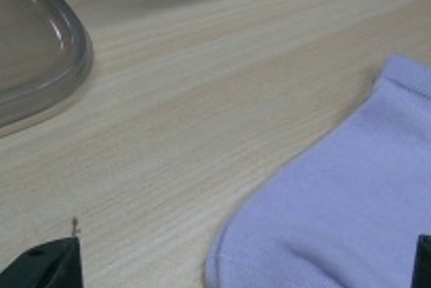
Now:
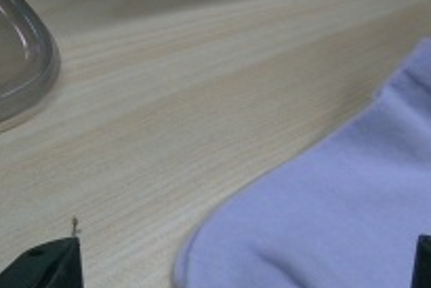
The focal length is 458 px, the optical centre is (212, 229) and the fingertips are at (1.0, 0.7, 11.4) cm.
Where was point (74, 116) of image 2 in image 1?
[108, 107]
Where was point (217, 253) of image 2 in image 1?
[246, 250]
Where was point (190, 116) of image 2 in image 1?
[222, 105]
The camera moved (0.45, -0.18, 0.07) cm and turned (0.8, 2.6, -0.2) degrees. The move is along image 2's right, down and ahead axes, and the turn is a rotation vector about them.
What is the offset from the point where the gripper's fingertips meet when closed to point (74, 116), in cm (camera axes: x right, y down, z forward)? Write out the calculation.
Match in image 1: (108, 107)
Lens distortion: small
With the camera's turn undone = (108, 107) rotated by (-0.8, -2.6, 0.2) degrees = (87, 112)
Parallax in x = 87 - 74 = 13 px
Pixels from centre = 87 - 212 = -125 px
Depth = (focal length * move right - pixels from centre * move ahead) / parallax = (458 * 0.45 - (-125) * 0.07) / 13 = (206.1 - (-8.75)) / 13 = 214.85 / 13 = 16.5 cm
Right of the camera = (x - centre x) * depth / focal length = (74 - 212) * 16.5 / 458 = -5.0 cm
Down from the camera = (y - centre y) * depth / focal length = (116 - 229) * 16.5 / 458 = -4.1 cm
Offset = (right, down, depth) - fingertips = (-5.0, -4.1, 16.5) - (1.0, 0.7, 11.4) = (-6.0, -4.8, 5.1) cm
If I closed now, would that point be between the fingertips? no
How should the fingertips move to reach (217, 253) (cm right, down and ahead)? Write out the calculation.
Match in image 1: (246, 250)
Lens distortion: small
With the camera's turn undone = (246, 250) rotated by (-0.8, -2.6, 0.2) degrees = (225, 256)
Parallax in x = 225 - 217 = 8 px, too small to triangulate
Depth by eye: about 15.6 cm
Right of the camera = (x - centre x) * depth / focal length = (217 - 212) * 15.6 / 458 = 0.2 cm
Down from the camera = (y - centre y) * depth / focal length = (253 - 229) * 15.6 / 458 = 0.8 cm
Offset = (right, down, depth) - fingertips = (0.2, 0.8, 15.6) - (1.0, 0.7, 11.4) = (-0.8, 0.1, 4.2) cm
If I closed now, would that point be between the fingertips? no
